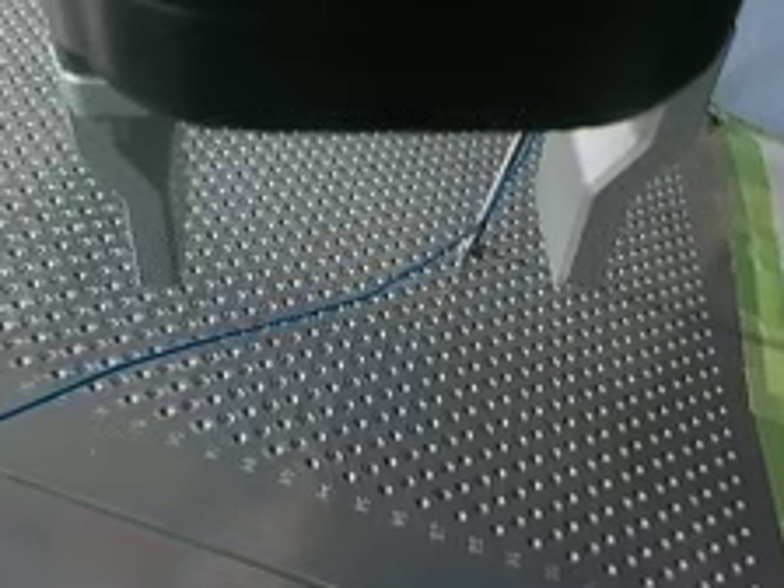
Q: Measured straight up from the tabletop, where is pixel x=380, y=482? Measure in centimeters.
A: 0 cm
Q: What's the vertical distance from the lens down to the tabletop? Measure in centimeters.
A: 40 cm
